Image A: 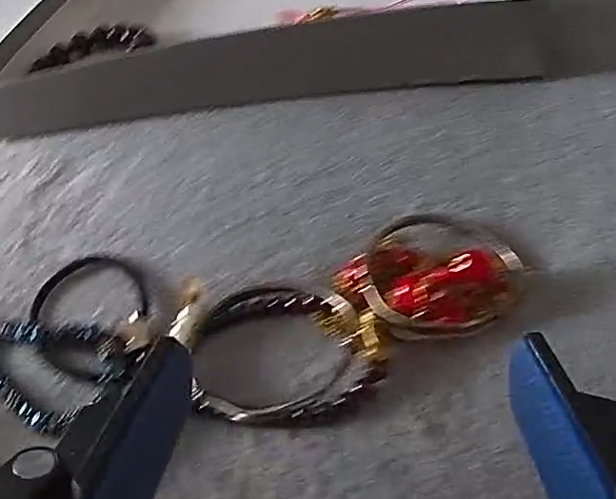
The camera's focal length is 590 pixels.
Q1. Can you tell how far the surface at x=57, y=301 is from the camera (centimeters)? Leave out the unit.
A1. 19.9

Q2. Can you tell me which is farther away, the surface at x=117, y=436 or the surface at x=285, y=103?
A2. surface at x=285, y=103

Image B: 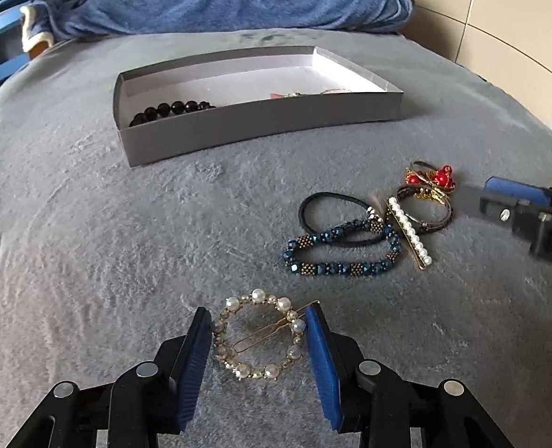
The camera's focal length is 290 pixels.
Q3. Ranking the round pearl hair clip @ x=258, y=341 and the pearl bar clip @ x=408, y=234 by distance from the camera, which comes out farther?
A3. pearl bar clip

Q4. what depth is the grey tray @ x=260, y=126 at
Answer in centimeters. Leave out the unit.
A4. 23.6

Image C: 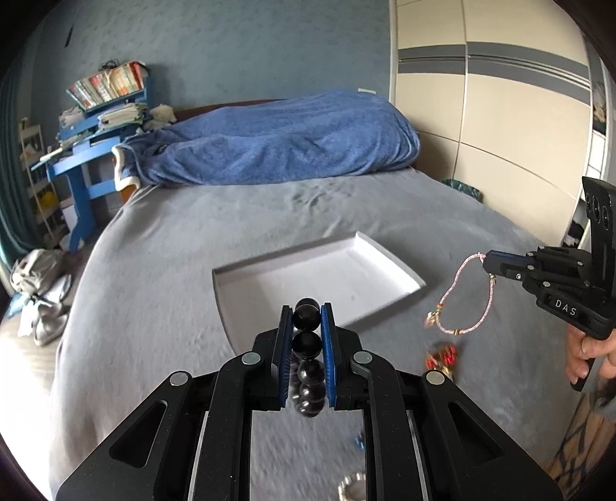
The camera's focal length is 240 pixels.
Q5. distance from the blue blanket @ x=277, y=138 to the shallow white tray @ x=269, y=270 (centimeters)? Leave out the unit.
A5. 70.5

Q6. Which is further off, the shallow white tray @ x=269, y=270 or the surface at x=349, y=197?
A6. surface at x=349, y=197

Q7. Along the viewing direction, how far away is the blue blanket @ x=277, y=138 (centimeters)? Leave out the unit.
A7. 89.6

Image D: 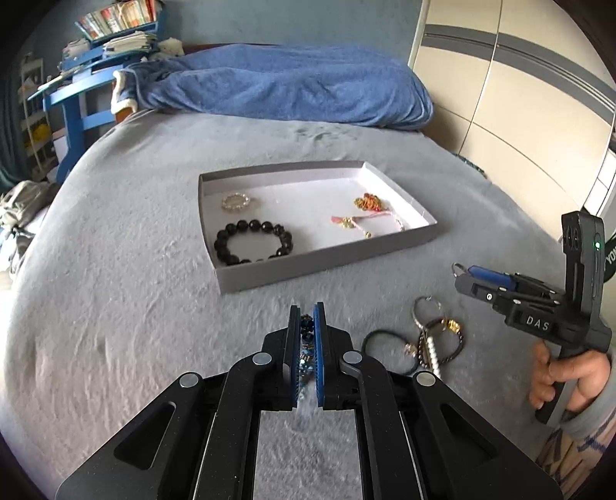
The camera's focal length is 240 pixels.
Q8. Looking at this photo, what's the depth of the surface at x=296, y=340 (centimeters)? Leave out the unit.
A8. 9.3

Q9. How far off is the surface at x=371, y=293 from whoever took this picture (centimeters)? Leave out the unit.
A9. 23.5

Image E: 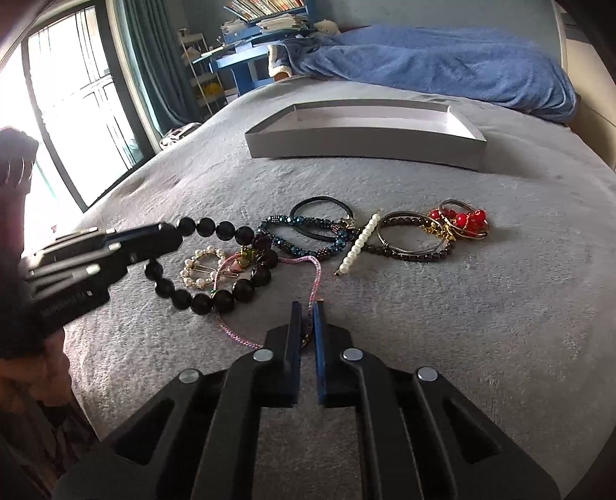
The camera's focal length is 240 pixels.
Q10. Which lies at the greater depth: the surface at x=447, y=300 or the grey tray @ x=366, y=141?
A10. grey tray @ x=366, y=141

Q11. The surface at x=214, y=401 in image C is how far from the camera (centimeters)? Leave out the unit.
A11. 5.3

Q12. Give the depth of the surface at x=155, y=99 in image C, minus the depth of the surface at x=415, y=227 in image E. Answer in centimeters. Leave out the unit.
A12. 93.8

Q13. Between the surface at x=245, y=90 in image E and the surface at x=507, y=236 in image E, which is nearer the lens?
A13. surface at x=507, y=236 in image E

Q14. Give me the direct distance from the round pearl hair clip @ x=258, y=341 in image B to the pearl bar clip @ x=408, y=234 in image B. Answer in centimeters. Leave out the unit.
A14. 11.5

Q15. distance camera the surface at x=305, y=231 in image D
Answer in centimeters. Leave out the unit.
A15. 28.9

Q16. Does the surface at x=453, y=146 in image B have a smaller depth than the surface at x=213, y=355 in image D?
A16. No

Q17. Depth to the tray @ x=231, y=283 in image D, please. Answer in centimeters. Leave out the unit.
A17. 20.0

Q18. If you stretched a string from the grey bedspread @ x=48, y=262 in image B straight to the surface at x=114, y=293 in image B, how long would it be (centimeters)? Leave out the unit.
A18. 6.0

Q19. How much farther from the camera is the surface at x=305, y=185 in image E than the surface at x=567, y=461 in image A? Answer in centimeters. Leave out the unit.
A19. 14.2

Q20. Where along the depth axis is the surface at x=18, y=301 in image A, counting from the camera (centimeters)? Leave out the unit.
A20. 20.4

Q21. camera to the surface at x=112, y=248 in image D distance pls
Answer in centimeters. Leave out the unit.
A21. 21.3

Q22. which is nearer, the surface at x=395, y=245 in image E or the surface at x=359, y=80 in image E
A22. surface at x=395, y=245 in image E

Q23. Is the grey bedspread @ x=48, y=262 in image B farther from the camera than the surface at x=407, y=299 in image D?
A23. No

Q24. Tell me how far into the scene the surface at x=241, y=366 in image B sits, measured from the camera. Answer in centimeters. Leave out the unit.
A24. 11.1

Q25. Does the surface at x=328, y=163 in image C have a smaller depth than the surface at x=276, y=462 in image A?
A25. No

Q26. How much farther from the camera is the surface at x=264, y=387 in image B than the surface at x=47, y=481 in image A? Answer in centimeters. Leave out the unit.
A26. 3.9

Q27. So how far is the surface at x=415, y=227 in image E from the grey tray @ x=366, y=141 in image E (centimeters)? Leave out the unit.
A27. 12.1

